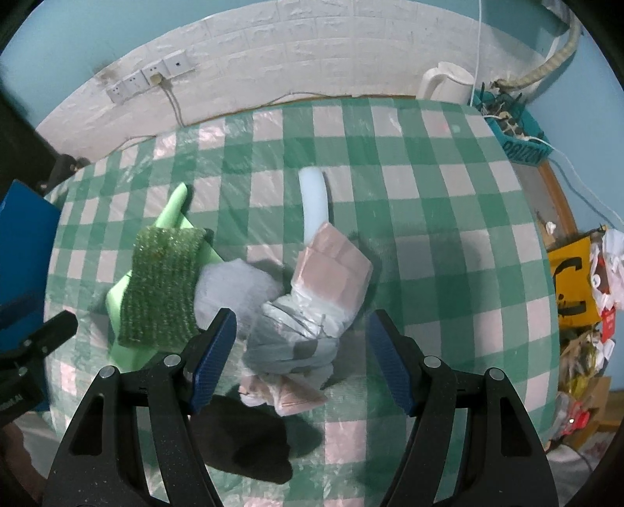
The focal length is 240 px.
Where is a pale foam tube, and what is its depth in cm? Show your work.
Location: (316, 199)
Opposite edges: (302, 206), (329, 204)
Size in the image = √((329 - 302)² + (206 - 204)²) = 27 px
Actual size ≈ 2.1 cm
Distance = focal length × actual size / size in the image = 240 × 2.1 / 27 = 18.7 cm
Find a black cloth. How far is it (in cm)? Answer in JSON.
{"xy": [242, 441], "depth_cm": 10.1}
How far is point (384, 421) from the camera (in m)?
0.14
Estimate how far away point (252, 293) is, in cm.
14.6
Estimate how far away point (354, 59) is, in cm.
54.3
